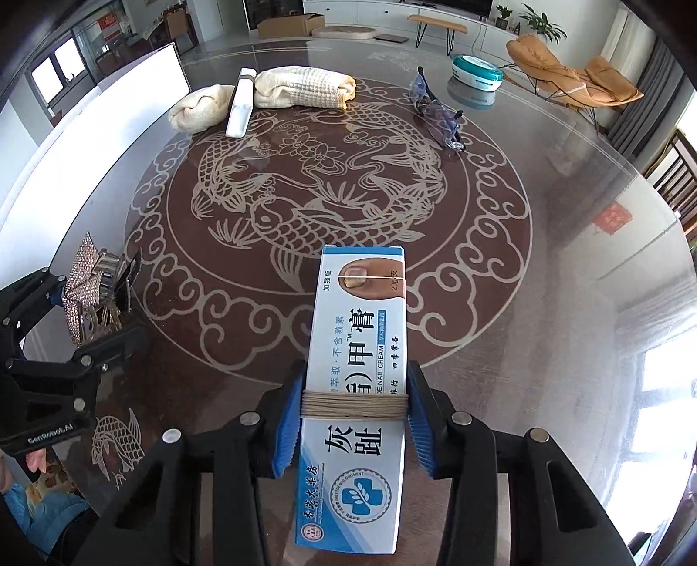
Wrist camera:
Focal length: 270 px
What is the depth separation between point (417, 517) and point (304, 106), the farther of the two (centimeters)? Roughly is fine. Don't use digits. eleven centimetres
What is the depth separation between point (331, 474) and point (523, 330), the farther of the two (centimeters)? Roughly is fine. Don't use digits. five centimetres
What is the depth separation between point (182, 436) and point (268, 226), the farther of the two (centimeters)? Roughly is fine. Don't use digits. ten centimetres
